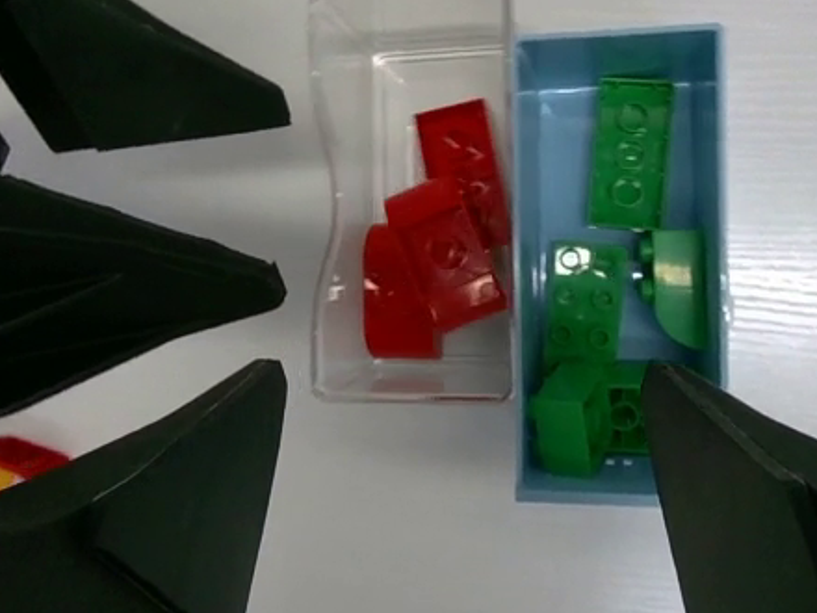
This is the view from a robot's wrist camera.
lateral delta fingertips to the light blue bin located at (621,36)
I need it in millimetres. Tell me briefly. 56mm right or so.
Robot, how far forward along the approach axis is the light blue bin located at (621,36) from your fingertips? I need it in millimetres. Tell me briefly. 150mm or so.
